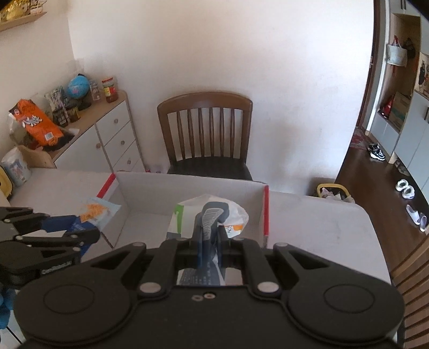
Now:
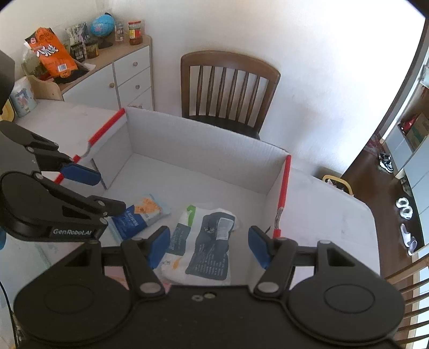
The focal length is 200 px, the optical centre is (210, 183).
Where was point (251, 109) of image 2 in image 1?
[233, 141]
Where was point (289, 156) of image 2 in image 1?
[266, 187]
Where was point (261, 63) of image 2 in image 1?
[232, 96]
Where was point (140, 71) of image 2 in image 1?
[121, 126]
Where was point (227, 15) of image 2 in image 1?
[190, 56]
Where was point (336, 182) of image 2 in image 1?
[331, 188]
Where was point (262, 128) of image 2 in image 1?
[248, 158]
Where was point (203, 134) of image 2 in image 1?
[187, 184]
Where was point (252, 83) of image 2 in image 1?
[228, 116]
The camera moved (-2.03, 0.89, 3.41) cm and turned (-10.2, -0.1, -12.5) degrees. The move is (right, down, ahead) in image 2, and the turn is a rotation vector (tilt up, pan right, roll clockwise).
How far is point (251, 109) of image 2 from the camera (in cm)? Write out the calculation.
Match in image 1: (233, 141)
Lens distortion: too large to triangulate
Estimated depth ≈ 93.9 cm
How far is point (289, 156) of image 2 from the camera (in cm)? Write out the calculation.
Match in image 1: (266, 187)
Lens distortion: too large to triangulate
Estimated depth ≈ 26.0 cm
